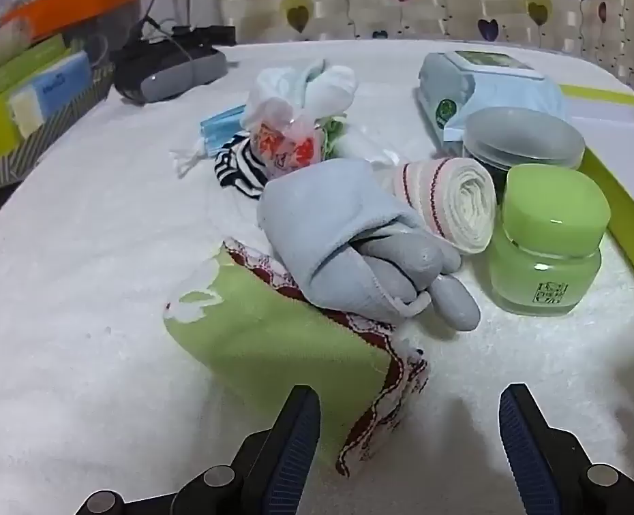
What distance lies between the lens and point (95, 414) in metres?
0.17

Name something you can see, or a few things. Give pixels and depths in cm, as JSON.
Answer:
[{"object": "frosted grey lid", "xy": [521, 143], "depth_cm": 19.5}, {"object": "blue face mask", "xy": [221, 122], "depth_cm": 31.5}, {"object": "round table", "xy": [68, 300], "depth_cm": 22.9}, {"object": "small pink-and-white wrapped packet", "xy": [290, 146], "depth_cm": 22.2}]

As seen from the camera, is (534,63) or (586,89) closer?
(586,89)

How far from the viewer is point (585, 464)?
0.218 ft

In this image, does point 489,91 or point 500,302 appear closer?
point 500,302

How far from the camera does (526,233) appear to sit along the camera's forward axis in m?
0.15

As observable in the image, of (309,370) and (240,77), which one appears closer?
(309,370)

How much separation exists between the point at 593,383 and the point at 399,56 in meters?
0.48

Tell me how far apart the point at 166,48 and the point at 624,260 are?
1.720ft

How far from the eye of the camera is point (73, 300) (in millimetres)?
229

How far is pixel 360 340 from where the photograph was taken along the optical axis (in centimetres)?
14.3

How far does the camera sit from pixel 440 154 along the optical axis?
300mm

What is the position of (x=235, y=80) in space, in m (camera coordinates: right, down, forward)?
(-0.110, -0.220, 0.490)

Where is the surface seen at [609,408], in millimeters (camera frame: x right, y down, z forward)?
(121, 64, 137)

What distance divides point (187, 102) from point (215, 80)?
0.08 m

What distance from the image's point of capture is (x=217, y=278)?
18.1 centimetres

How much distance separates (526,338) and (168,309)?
6.37 inches

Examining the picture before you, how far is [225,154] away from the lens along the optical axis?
29.7cm
